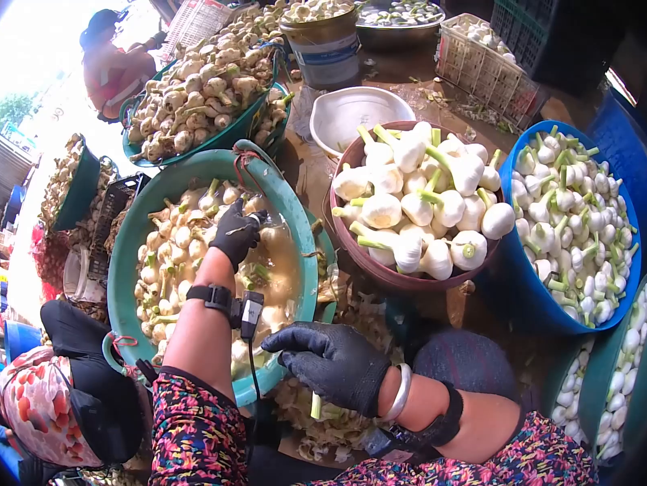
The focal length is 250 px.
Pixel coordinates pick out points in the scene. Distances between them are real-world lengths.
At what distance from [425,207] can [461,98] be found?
99.4 cm

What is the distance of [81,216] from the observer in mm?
730

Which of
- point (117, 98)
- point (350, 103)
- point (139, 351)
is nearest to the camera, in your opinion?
point (139, 351)

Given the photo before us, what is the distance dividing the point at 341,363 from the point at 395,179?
26.4cm

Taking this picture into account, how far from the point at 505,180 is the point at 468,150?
0.573 ft

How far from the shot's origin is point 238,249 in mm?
362

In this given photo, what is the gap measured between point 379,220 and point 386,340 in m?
0.390

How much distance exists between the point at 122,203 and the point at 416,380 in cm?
140.1

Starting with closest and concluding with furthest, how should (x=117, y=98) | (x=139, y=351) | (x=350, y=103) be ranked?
(x=139, y=351), (x=350, y=103), (x=117, y=98)

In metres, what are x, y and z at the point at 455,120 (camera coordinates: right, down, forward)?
(0.563, -0.516, 0.858)

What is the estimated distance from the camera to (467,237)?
0.312 m

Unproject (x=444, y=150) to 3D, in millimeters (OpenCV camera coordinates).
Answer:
(193, -146, 343)

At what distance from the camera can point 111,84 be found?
2.514ft

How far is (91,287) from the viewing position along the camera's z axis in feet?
2.218

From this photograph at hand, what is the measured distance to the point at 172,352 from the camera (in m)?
0.222

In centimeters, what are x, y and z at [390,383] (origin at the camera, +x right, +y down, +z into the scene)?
(5.5, 11.5, 17.5)

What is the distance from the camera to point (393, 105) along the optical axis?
62.2 cm

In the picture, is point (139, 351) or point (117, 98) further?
point (117, 98)

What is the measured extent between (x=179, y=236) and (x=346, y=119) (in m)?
0.591

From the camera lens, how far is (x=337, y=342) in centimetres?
19.9

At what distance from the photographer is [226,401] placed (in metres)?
0.218
